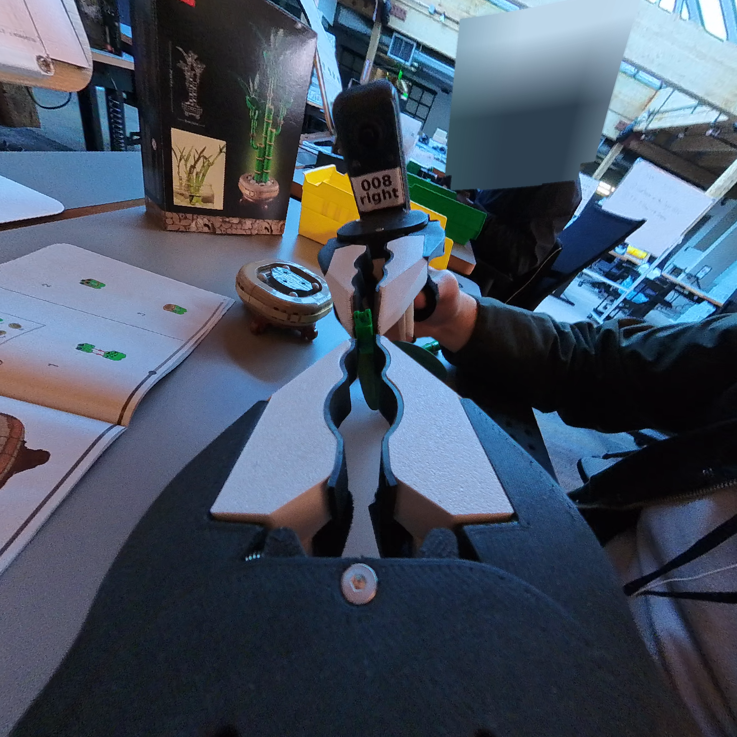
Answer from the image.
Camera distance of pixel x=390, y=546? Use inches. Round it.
Around 8 in.
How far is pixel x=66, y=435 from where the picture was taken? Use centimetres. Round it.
Around 19 cm.
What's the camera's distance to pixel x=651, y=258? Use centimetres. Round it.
Around 383 cm.
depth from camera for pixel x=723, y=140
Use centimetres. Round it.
Around 455 cm.
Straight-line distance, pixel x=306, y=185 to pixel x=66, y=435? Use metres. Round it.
Around 0.49 m.
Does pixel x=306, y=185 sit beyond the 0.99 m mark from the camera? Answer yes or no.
No.
